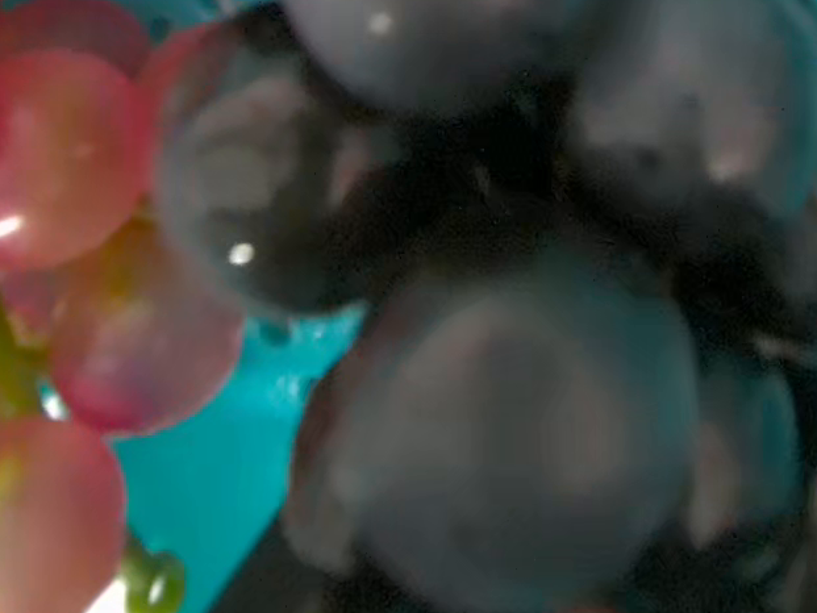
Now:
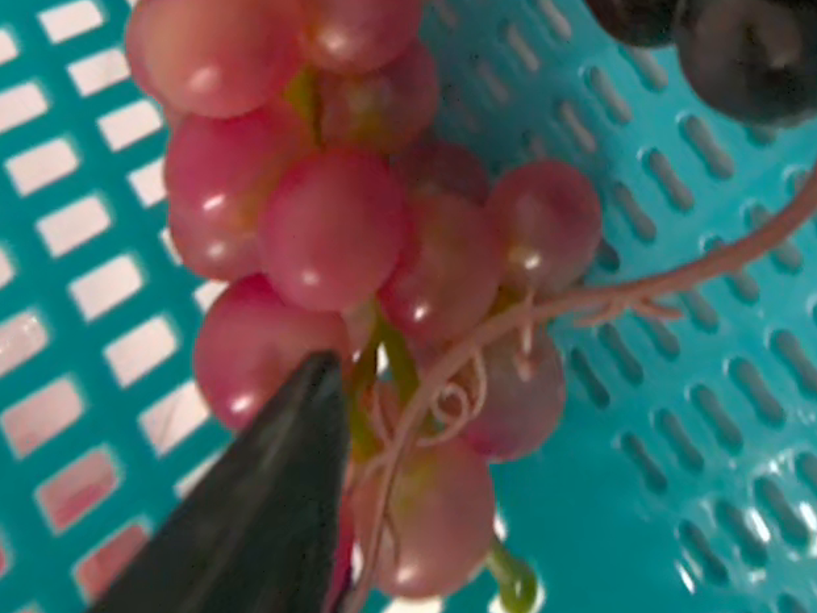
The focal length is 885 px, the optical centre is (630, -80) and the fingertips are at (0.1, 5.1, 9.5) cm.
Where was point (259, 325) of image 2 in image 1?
out of view
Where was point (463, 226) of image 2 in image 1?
[98, 104]
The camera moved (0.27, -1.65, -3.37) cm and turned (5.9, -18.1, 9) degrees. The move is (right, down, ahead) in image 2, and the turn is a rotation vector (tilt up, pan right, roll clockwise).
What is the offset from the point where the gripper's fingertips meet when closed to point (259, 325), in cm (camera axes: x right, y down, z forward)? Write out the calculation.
In image 1: out of view, so can't triangulate
Depth by eye ≈ 11.0 cm
Right of the camera ≈ -4.6 cm
Down from the camera ≈ 4.7 cm
From the fingertips = (right, down, depth) − fingertips = (-4.6, 4.7, 11.0) − (0.1, 5.1, 9.5) = (-4.7, -0.4, 1.5) cm
Between the fingers? maybe
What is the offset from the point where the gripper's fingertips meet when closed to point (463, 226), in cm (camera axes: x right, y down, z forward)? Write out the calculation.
In image 1: (98, 104)
Lens distortion: small, but non-square pixels can throw off triangulation
Depth by eye ≈ 12.5 cm
Right of the camera ≈ -2.4 cm
Down from the camera ≈ 4.0 cm
From the fingertips = (right, down, depth) − fingertips = (-2.4, 4.0, 12.5) − (0.1, 5.1, 9.5) = (-2.5, -1.1, 3.0) cm
Between the fingers? no
